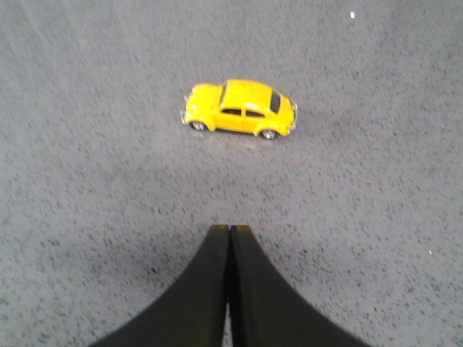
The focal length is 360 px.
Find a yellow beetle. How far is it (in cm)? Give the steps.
Location: (239, 105)
Edges: (185, 100), (296, 114)
Apparent size = √((296 − 185)² + (114 − 100)²) = 112 px
Actual size ≈ 10.8 cm
Distance = focal length × actual size / apparent size = 360 × 10.8 / 112 = 34.7 cm
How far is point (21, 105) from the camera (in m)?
0.371
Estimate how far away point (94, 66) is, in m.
0.403
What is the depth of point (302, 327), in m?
0.062
